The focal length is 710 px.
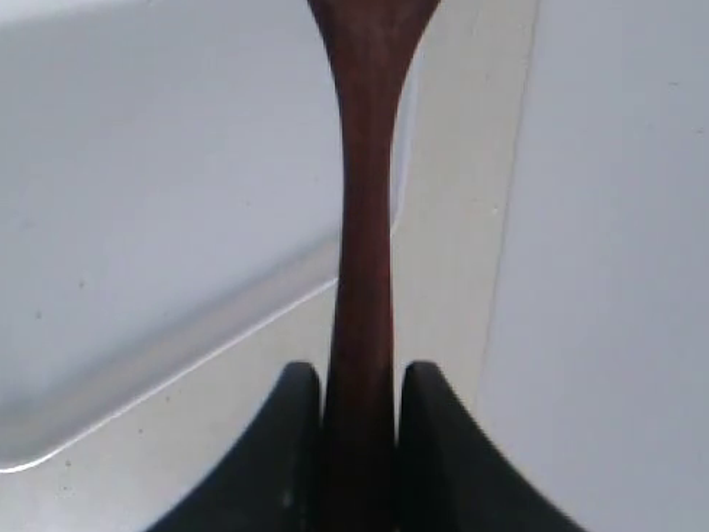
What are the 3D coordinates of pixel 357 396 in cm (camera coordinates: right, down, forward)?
(0.0, 1.9, 10.4)

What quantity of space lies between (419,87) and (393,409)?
0.333 meters

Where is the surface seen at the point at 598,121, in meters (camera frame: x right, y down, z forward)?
(0.168, -0.100, 0.488)

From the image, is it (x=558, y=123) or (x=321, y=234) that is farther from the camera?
(x=558, y=123)

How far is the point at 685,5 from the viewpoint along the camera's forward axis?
1.348ft

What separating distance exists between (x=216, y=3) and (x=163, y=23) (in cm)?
2.6

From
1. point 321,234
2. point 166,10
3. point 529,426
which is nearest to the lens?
point 166,10

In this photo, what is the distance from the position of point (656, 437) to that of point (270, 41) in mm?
450

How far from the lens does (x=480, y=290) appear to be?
623 millimetres

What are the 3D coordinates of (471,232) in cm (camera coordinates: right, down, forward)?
(9.2, -2.6, 55.7)

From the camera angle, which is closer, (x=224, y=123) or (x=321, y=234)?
(x=224, y=123)

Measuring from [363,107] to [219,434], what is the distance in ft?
1.070

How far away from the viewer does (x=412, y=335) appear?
0.559m

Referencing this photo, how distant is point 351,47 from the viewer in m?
0.130

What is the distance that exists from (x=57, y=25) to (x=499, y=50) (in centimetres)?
30.7

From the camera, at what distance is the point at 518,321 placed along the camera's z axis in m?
0.641

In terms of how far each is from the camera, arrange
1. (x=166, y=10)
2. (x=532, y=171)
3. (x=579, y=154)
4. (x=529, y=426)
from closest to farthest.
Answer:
(x=166, y=10)
(x=579, y=154)
(x=532, y=171)
(x=529, y=426)

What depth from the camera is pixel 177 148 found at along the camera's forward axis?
297 mm

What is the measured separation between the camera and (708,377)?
20.28 inches

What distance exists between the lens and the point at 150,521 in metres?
0.406

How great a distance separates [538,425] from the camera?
2.243 feet

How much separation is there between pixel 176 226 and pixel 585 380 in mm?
417
